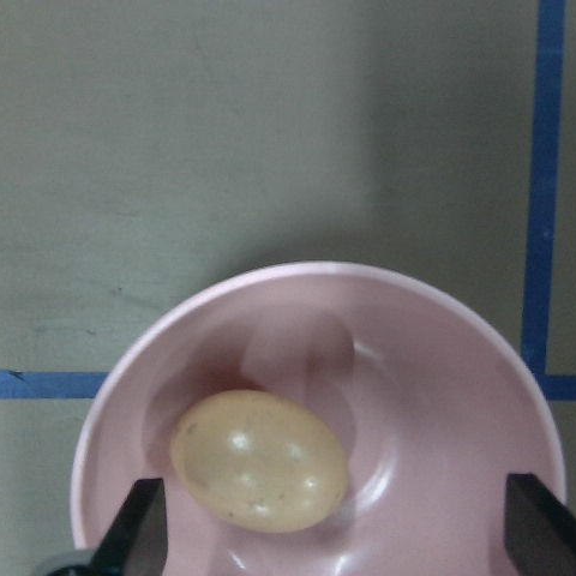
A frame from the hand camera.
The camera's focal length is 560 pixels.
Verify: TCP axis passes within 1 cm of the brown egg located at x=261, y=462. no
How far would my fingertips travel in a straight line to get to the small pink bowl located at x=465, y=360 (centimetres)? Round it. About 5 cm.
How far into the scene is the brown egg located at x=261, y=462, counting from the camera (centimetres)? Round it. The depth is 17 cm.
